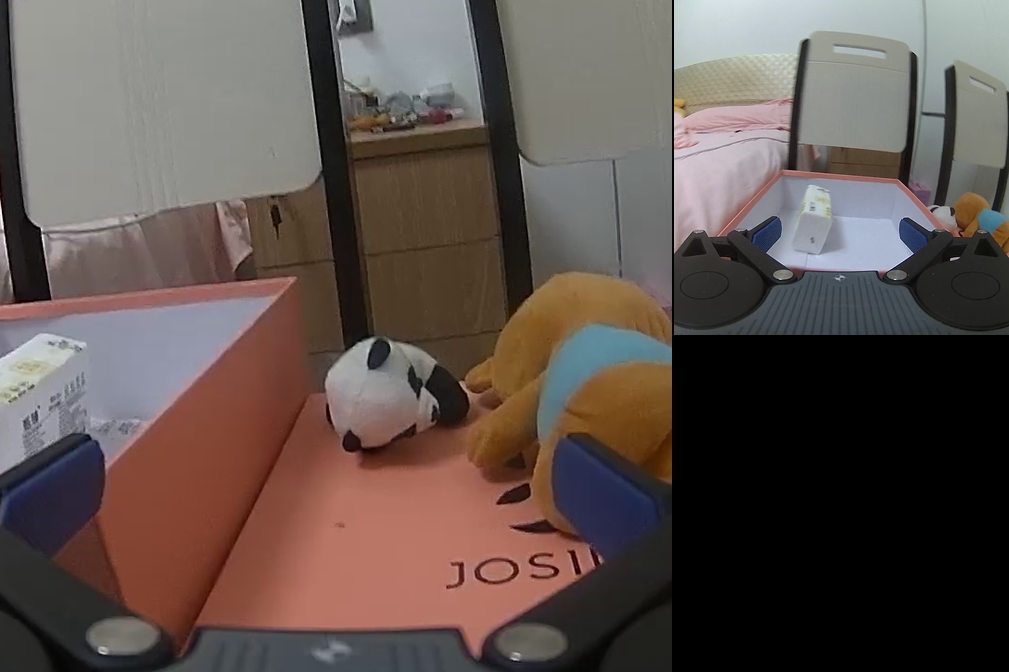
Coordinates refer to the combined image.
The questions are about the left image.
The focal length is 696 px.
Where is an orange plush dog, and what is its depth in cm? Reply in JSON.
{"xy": [612, 400], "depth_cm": 27.8}
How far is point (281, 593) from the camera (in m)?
0.280
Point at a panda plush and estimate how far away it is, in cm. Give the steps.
Location: (392, 395)
Edge pixels: (382, 336), (411, 437)
Apparent size = √((411 − 382)² + (437 − 336)²) = 105 px
Actual size ≈ 5.7 cm
Distance = focal length × actual size / apparent size = 696 × 5.7 / 105 = 37.8 cm
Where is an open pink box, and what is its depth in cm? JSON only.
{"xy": [196, 418], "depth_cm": 31.1}
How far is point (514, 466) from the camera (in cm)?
35.7
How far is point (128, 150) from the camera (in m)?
0.593
